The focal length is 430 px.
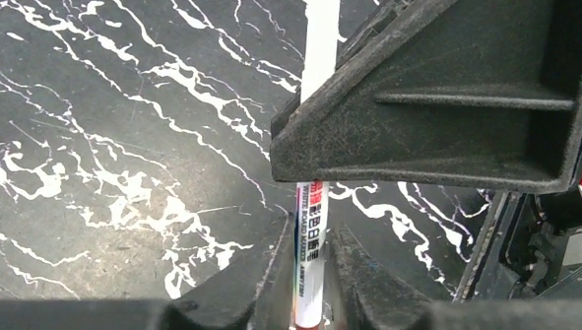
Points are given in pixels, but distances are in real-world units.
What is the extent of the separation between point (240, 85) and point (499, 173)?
288 mm

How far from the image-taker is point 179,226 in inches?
12.33

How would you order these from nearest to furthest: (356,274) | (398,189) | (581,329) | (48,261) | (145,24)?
(581,329) → (356,274) → (48,261) → (145,24) → (398,189)

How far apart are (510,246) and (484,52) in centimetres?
36.2

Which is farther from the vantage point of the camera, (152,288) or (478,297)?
(478,297)

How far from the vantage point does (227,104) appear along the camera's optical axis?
363mm

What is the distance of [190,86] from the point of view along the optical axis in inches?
14.04

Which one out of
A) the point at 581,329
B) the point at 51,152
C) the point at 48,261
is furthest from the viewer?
the point at 51,152

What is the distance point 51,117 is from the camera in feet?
1.016

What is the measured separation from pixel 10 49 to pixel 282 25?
0.222m

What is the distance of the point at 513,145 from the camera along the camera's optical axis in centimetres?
11.6

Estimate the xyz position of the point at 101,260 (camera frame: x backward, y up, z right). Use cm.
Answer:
(-28.8, -6.4, -12.5)

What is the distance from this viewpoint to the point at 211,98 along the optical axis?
36.0cm

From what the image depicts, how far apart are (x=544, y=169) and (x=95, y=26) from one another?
343 millimetres

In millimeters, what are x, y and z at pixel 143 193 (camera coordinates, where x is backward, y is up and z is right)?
(-313, -21, -106)

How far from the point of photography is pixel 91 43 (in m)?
0.340

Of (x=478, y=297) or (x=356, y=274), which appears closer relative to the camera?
(x=356, y=274)

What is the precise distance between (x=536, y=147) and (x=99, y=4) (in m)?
0.351

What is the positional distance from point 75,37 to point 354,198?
0.257 m

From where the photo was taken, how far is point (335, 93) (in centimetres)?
11.2

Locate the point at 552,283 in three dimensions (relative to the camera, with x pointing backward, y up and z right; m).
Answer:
(-0.415, -0.121, 0.268)

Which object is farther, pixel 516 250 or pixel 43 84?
pixel 516 250

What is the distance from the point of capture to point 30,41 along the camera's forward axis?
1.063 ft
